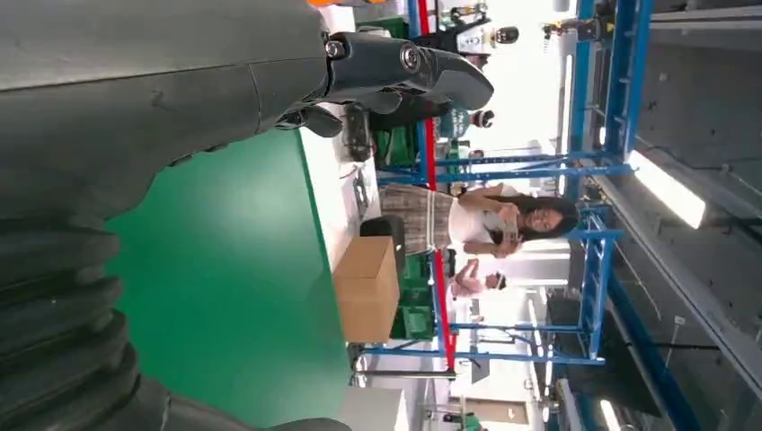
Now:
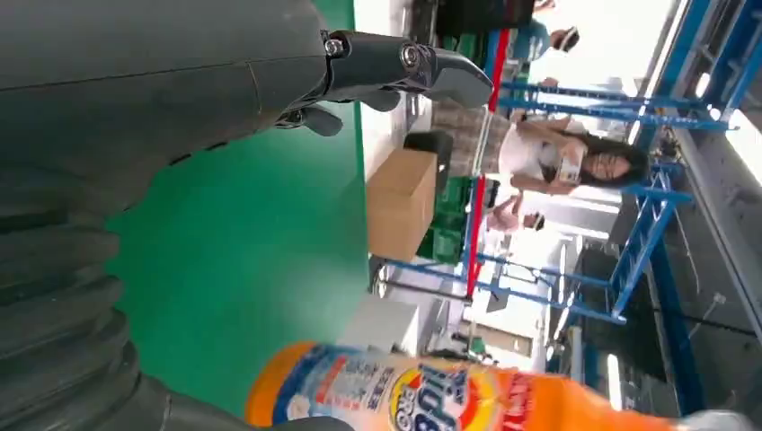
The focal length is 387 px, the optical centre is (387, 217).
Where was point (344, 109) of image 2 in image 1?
[303, 211]
